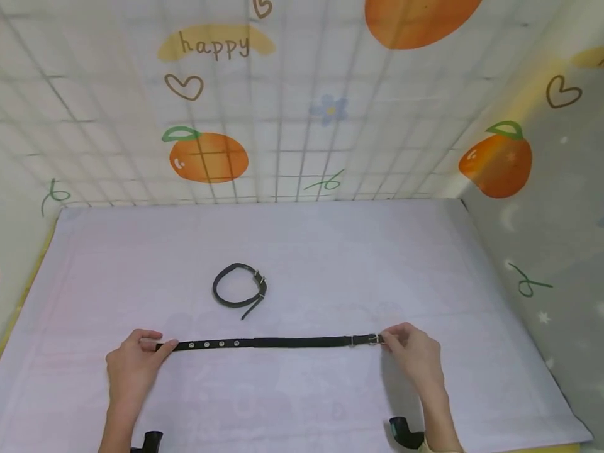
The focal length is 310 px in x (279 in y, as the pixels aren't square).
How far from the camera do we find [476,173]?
0.732 metres

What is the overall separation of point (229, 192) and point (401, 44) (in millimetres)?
477

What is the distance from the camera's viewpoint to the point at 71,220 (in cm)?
72.2

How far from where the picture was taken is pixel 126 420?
0.424 metres

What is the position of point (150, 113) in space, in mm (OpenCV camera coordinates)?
(-256, -212, 514)

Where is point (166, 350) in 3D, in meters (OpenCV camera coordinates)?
(-0.240, 0.243, 0.537)

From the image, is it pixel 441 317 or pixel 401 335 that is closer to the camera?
pixel 401 335

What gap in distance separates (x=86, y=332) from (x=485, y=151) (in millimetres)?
903

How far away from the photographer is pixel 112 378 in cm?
46.4

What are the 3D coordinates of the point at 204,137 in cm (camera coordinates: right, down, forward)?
(-18.2, -18.4, 57.5)

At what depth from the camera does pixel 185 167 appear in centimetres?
64.2

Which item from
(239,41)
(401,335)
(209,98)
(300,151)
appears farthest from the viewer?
(300,151)

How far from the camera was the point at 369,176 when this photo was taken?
0.738m

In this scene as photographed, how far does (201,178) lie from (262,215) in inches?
6.93

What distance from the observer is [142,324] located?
0.585m

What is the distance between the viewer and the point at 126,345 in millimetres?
491

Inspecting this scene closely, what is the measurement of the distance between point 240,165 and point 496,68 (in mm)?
482

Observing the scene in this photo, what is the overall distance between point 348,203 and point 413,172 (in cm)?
17.5

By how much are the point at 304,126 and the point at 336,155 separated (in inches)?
4.43

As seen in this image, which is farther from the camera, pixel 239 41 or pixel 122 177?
pixel 122 177

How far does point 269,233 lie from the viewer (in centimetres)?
73.3

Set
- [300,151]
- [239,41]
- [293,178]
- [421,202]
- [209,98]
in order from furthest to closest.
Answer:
1. [421,202]
2. [293,178]
3. [300,151]
4. [209,98]
5. [239,41]
